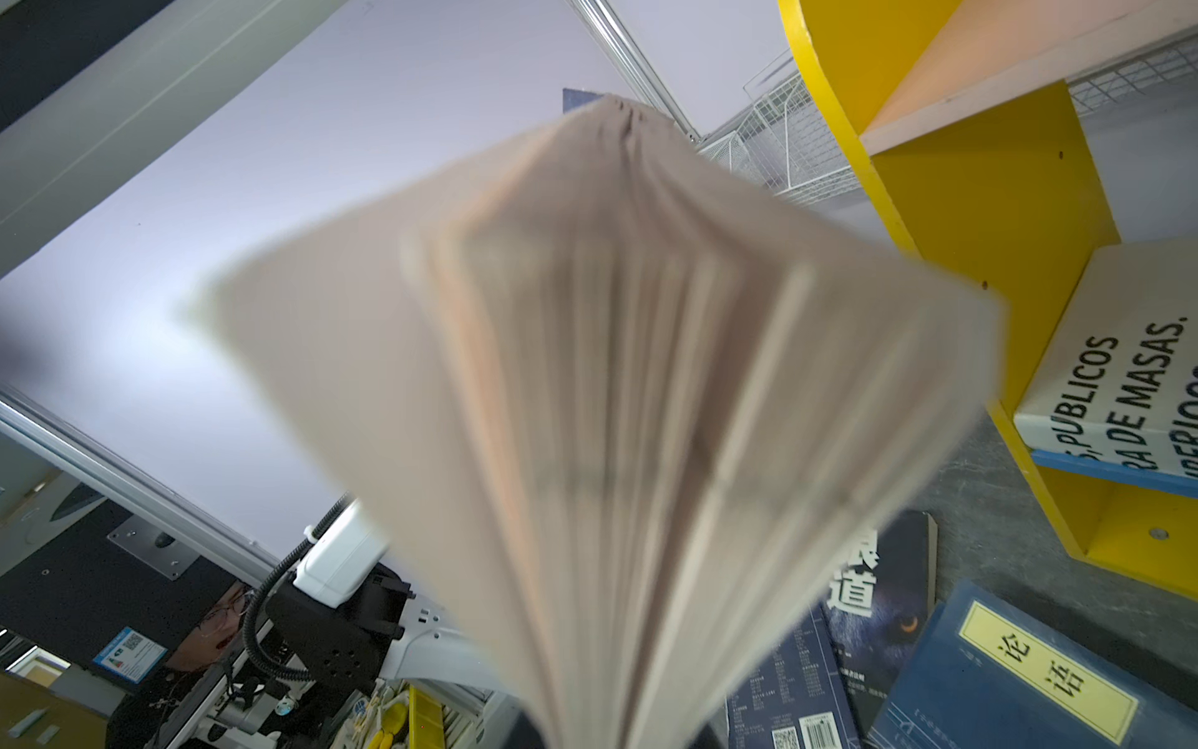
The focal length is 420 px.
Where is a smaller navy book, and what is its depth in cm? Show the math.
Pixel: (788, 708)
Endpoints: (726, 709), (839, 677)
Span in pixels = √((839 - 726)² + (709 - 677)²) = 117 px
True span ≈ 12.3 cm
Distance from the camera = focal length · true span / span in pixels = 420 · 12.3 / 117 = 44.2 cm
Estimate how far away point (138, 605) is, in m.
0.646
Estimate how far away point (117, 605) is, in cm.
63.0
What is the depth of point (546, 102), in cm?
76.5
